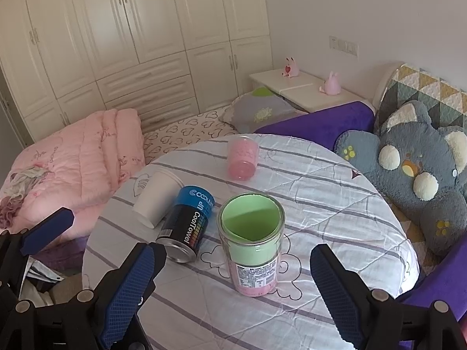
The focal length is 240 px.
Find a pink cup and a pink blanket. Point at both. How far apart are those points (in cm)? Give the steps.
Pink cup: pixel (242, 158), depth ≈ 43.8 cm
Pink blanket: pixel (88, 158), depth ≈ 98.3 cm
Gap across the image ≈ 68.8 cm
Depth gap = 98.3 - 43.8 = 54.5 cm
Straight-line distance = sqrt(gap across the image^2 + depth gap^2) = sqrt(68.8^2 + 54.5^2) = 87.8 cm
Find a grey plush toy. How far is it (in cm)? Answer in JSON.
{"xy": [419, 166], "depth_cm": 61.6}
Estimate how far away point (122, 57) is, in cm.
158.9
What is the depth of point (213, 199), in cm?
39.8
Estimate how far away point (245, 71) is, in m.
2.02
